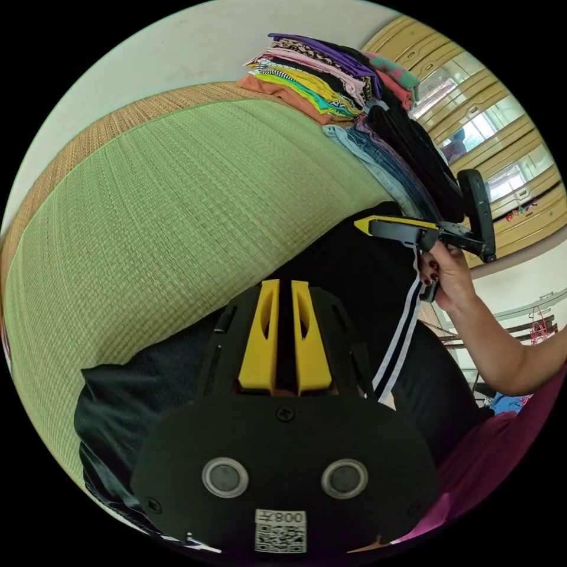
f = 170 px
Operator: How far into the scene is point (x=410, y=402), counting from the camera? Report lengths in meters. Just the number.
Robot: 0.384
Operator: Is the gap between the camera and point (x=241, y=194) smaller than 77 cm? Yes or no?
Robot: Yes.
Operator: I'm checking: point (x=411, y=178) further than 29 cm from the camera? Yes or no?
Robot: Yes.
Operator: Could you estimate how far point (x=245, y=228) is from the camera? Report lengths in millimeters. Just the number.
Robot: 341
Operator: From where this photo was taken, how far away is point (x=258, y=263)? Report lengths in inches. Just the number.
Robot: 13.2
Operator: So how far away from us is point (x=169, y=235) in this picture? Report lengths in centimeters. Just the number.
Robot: 27.9
